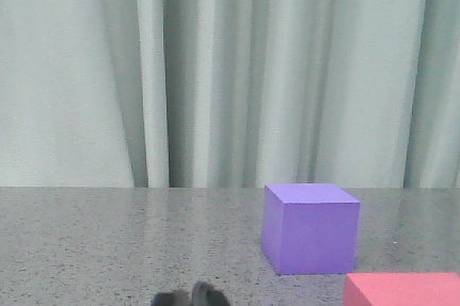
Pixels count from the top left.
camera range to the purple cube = 40.4 centimetres.
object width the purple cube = 7.9 centimetres.
